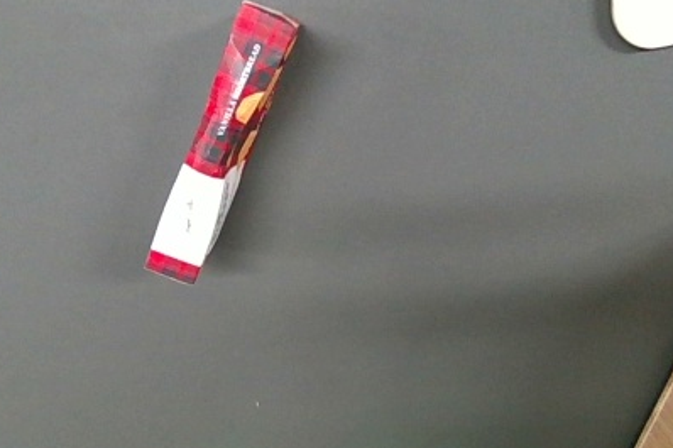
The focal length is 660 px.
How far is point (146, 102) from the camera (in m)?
0.565
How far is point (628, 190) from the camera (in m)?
0.576
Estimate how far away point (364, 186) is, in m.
0.584
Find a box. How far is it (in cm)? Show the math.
Location: (222, 144)
Endpoints: (172, 277), (273, 10)
Apparent size = √((273 − 172)² + (277 − 10)²) = 285 px
Real size ≈ 22.0 cm
Depth = focal length × real size / apparent size = 660 × 22.0 / 285 = 50.9 cm
